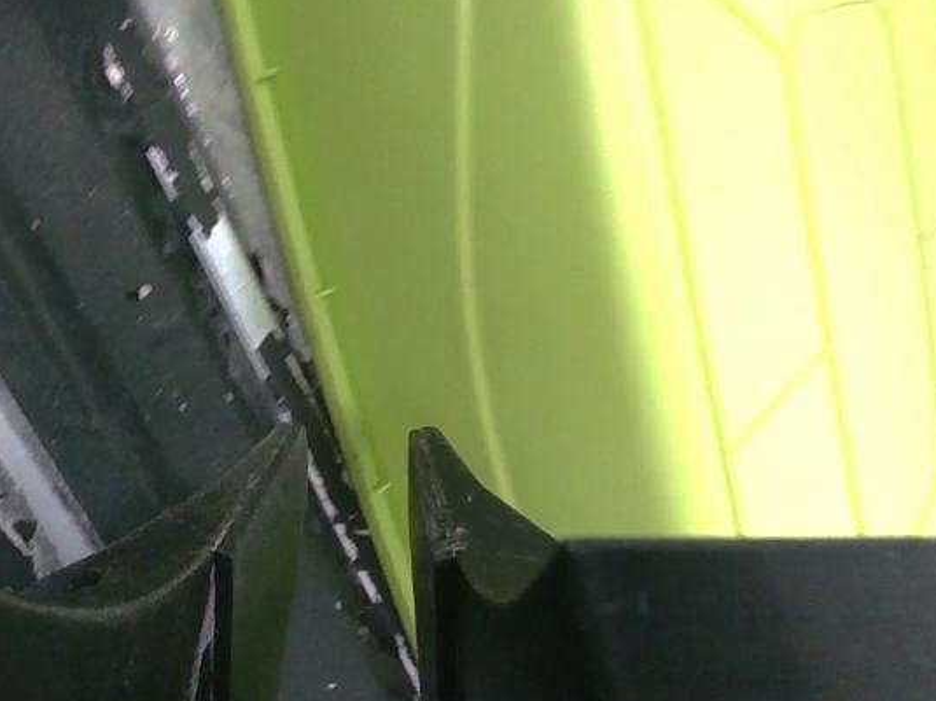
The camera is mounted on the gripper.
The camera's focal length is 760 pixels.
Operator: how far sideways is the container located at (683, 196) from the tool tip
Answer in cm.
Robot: 6.2 centimetres to the right
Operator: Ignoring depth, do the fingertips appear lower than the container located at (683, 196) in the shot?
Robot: yes
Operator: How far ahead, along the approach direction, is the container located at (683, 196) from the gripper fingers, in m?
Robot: 0.034 metres
